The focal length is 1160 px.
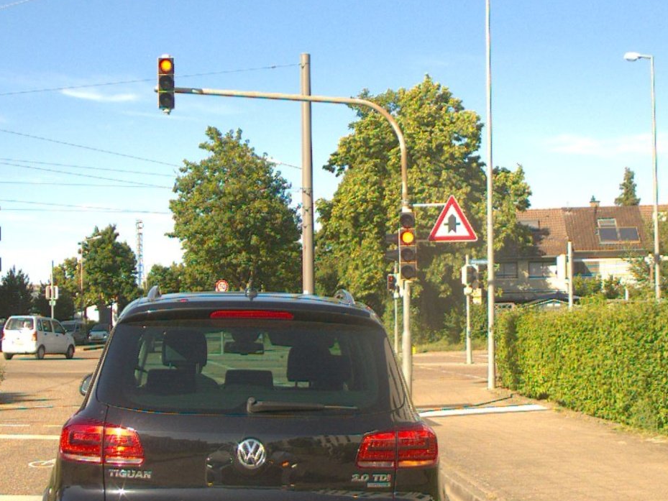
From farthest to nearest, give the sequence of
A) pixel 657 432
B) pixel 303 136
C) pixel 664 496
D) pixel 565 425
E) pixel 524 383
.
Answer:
pixel 303 136, pixel 524 383, pixel 565 425, pixel 657 432, pixel 664 496

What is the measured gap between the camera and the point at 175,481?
180 inches

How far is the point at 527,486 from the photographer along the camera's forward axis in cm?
1041

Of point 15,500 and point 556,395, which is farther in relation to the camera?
point 556,395

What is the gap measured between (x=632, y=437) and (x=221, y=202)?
53.0 m

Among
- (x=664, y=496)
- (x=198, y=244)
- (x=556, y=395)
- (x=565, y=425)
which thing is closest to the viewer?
(x=664, y=496)

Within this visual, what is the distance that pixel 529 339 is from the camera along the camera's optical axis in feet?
68.9

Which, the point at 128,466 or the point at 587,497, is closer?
the point at 128,466

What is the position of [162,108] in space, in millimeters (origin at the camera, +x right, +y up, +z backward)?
(-2850, 2255, -19298)

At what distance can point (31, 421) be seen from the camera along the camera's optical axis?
17731 mm

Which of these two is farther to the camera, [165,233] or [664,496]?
[165,233]

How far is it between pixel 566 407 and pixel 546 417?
1175mm

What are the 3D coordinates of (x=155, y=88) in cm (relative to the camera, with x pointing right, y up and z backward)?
(-295, 256, -1922)

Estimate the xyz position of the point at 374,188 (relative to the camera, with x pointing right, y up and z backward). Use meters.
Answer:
(1.72, 2.51, -50.00)

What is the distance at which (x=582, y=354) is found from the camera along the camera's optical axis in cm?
1788

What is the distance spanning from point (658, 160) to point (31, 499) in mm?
25669

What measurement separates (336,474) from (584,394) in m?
13.9

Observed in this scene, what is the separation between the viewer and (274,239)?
70.9 m

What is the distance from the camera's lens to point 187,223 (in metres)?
69.5

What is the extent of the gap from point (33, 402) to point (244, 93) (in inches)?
285

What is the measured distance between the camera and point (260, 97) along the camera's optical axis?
19.7 m

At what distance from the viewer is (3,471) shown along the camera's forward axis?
38.4ft

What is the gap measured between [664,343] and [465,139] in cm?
3743
